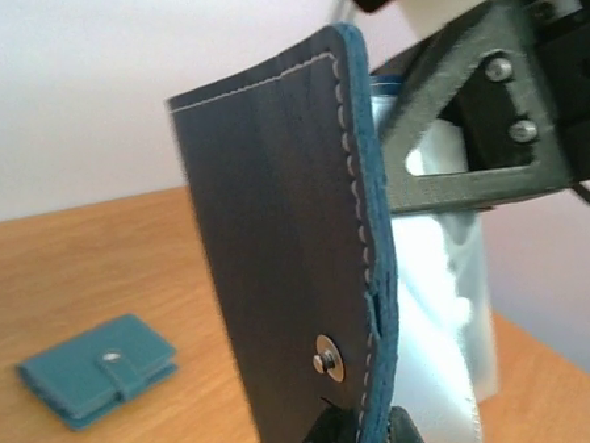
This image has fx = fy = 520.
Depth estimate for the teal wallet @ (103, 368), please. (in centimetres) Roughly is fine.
42 cm.

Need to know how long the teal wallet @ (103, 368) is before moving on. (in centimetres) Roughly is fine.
10 cm.

